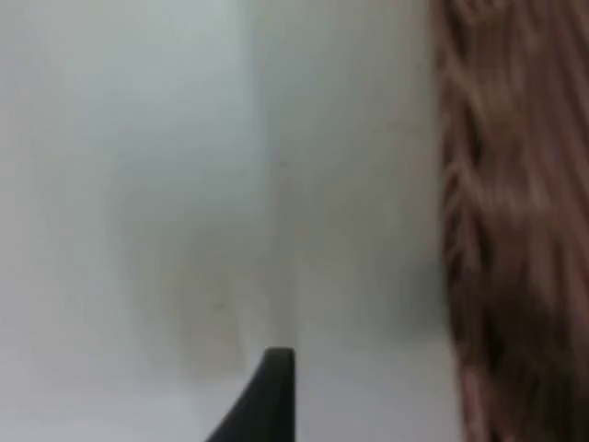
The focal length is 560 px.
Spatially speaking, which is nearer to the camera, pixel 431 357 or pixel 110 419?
pixel 110 419

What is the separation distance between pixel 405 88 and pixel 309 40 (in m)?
0.028

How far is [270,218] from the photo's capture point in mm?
135

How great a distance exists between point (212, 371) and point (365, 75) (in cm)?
8.1

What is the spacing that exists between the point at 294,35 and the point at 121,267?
67 mm

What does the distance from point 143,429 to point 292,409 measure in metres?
0.051

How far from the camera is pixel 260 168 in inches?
5.24

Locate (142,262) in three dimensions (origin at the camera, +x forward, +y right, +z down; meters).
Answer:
(0.126, -0.035, 0.007)

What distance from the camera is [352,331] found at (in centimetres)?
14.5

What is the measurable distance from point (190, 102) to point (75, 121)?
24 mm

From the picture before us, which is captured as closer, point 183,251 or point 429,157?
point 183,251

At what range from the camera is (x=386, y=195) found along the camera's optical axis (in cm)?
14.5

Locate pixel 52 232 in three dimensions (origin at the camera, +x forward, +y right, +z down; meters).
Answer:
(0.119, -0.051, 0.000)

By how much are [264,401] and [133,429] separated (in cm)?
5.1

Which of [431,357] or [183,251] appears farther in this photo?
[431,357]

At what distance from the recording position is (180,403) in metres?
0.131

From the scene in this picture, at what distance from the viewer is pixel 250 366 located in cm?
13.6

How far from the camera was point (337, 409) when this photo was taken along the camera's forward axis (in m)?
0.145

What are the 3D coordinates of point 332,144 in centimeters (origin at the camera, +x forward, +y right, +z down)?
(13.9, 0.9, -2.1)

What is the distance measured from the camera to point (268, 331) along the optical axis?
13.7 cm

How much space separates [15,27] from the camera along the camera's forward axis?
0.371ft
